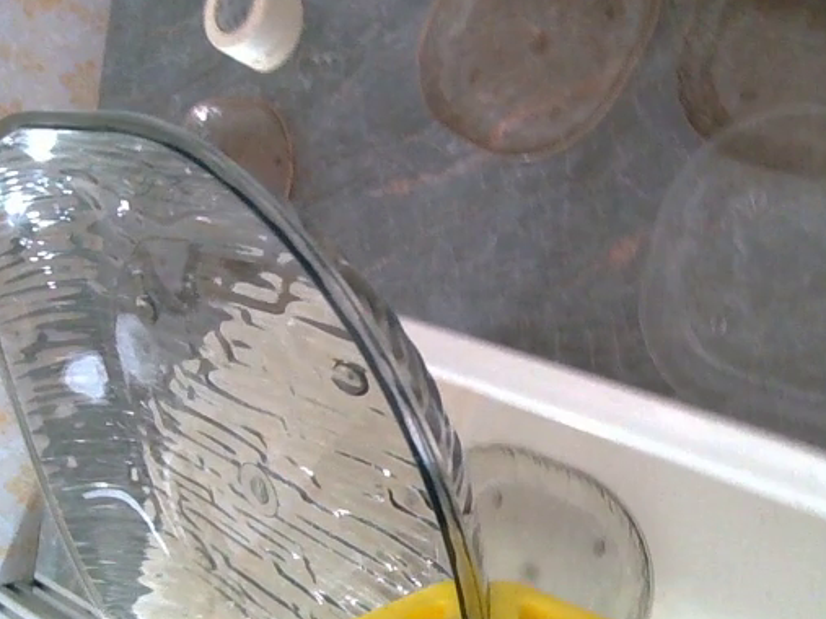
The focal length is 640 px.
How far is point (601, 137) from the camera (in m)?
0.360
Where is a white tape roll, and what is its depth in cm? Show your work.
Location: (251, 25)
Opposite edges: (206, 30), (300, 30)
Size in pixels = 300 - 206 = 94 px
Real size: about 7.1 cm
Depth = focal length * real size / size in pixels = 640 * 7.1 / 94 = 48.3 cm
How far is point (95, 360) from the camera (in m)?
0.164
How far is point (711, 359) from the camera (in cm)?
32.7
